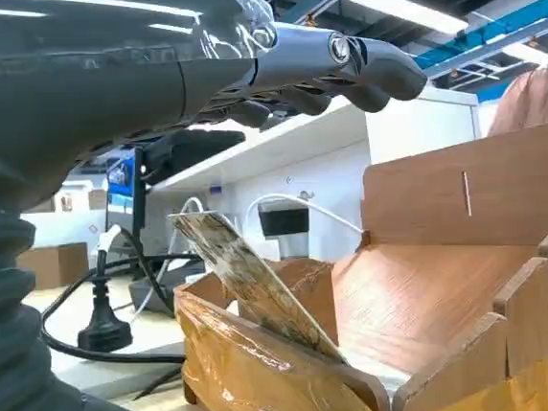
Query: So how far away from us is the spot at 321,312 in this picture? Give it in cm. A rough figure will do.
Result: The spot at 321,312 sits about 20 centimeters away.
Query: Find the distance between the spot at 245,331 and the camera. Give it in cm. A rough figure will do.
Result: 16 centimeters from the camera.
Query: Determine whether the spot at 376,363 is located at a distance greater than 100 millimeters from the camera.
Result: yes
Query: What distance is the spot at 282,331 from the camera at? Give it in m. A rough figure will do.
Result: It's roughly 0.13 meters from the lens.
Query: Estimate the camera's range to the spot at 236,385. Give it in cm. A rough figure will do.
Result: It's 17 centimeters away.
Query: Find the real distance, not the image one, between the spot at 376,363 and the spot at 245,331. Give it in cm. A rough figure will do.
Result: I get 6 centimeters.
